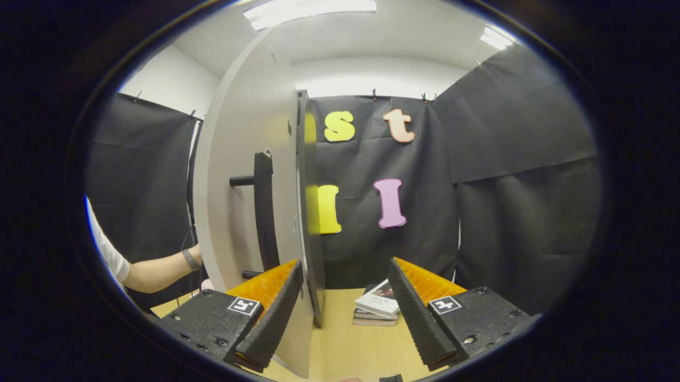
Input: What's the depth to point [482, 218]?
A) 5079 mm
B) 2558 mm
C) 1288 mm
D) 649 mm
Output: D) 649 mm
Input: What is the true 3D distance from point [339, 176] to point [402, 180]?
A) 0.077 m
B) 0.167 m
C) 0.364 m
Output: C) 0.364 m
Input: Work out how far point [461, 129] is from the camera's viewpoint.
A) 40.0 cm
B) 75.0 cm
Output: B) 75.0 cm
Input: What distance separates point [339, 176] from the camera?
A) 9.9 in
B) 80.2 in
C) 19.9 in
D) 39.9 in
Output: D) 39.9 in
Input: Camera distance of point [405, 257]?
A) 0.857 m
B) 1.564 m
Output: A) 0.857 m
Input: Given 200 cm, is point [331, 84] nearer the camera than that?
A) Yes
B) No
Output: A) Yes
